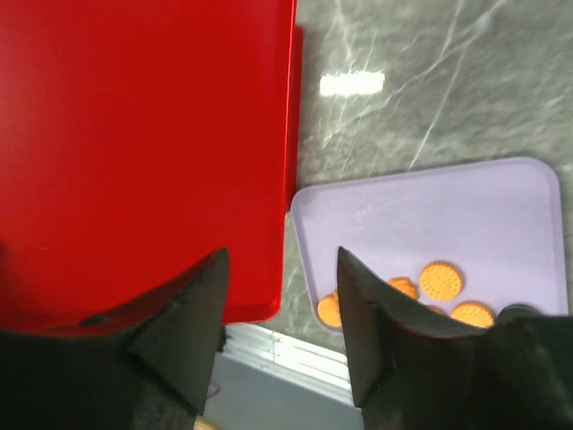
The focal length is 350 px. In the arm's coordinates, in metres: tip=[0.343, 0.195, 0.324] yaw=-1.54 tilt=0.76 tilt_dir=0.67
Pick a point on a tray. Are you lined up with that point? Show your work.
Tray: at (486, 217)
Spot straight below the gripper: (423, 164)
Offset right in the picture ≈ 0.072 m
Offset up in the picture ≈ -0.053 m
Picture right, in the arm's axes = (cos(yaw), sin(yaw)) = (cos(-1.54), sin(-1.54)) = (0.031, -1.000)
Picture up, in the arm's axes = (-sin(yaw), cos(yaw)) = (1.000, 0.031)
Move = offset right * picture right + offset up * picture up = 0.072 * (0.031, -1.000) + (-0.053) * (1.000, 0.031) = (-0.051, -0.074) m
New position = tip + move = (0.343, 0.195) + (-0.051, -0.074) = (0.292, 0.121) m
Distance to move = sqrt((-0.051)^2 + (-0.074)^2) = 0.090 m
Lined up (within 0.02 m)? 0.090 >= 0.02, so no
